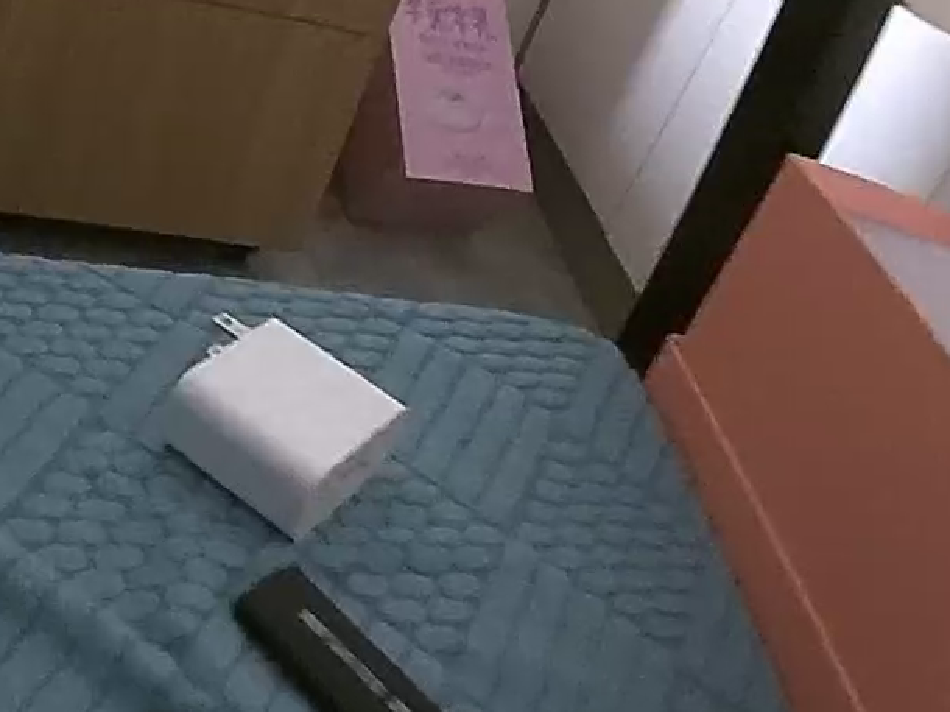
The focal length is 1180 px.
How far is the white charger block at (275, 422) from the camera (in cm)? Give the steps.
True size: about 5.2 cm
Endpoints: (227, 492), (325, 351)
Size in the image = sqrt((325 - 227)^2 + (492 - 351)^2) = 172 px
Distance from the camera = focal length * true size / size in the image = 1180 * 5.2 / 172 = 35.7 cm
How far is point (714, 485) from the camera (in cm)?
40.1
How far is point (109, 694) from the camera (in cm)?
28.3
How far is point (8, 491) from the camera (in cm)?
31.5
